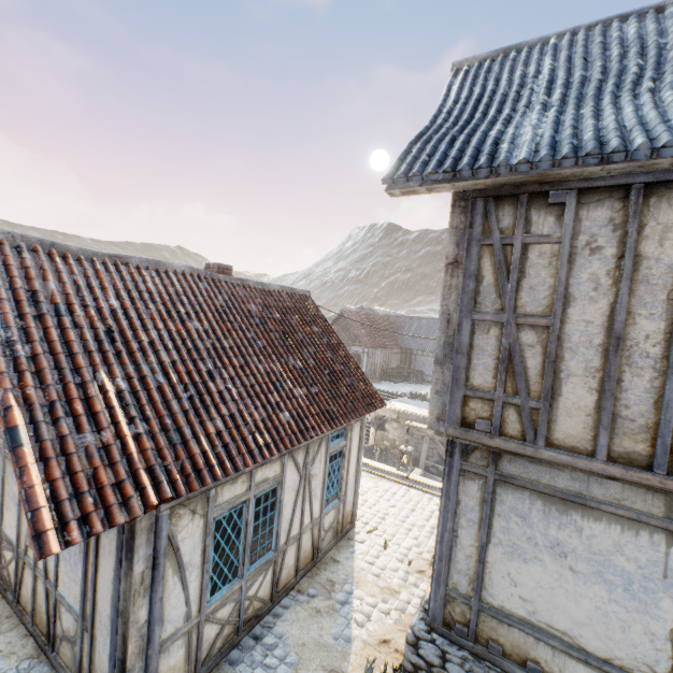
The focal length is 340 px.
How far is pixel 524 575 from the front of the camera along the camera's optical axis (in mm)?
4374

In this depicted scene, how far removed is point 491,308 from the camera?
4.02 meters

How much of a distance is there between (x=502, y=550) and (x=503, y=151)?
484 cm

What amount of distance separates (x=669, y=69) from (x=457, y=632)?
7421 mm

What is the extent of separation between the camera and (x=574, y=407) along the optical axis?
3613mm

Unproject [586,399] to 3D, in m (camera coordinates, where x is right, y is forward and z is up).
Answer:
(2.58, 3.56, -0.65)

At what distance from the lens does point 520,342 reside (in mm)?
3865

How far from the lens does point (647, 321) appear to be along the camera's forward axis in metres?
3.32

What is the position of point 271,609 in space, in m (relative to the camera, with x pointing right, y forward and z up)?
(-1.16, 6.15, -4.85)

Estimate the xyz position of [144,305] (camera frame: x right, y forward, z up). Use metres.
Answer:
(-3.25, 5.81, 0.52)

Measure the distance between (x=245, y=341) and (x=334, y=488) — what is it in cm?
388

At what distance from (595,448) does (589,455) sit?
86 mm

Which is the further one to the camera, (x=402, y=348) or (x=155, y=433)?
(x=402, y=348)

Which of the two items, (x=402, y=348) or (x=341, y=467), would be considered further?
(x=402, y=348)

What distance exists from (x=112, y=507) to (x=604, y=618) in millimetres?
5601

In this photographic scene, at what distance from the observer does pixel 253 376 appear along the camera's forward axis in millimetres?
6550

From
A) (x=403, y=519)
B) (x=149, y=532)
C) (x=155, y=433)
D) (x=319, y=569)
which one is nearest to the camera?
(x=149, y=532)

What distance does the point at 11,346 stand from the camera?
394cm

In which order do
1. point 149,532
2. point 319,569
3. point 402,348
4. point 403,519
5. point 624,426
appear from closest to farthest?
point 624,426 → point 149,532 → point 319,569 → point 403,519 → point 402,348

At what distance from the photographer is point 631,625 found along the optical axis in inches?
151

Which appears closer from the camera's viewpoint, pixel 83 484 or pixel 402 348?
pixel 83 484

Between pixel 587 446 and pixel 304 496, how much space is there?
16.1ft

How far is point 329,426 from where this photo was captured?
7.22 metres
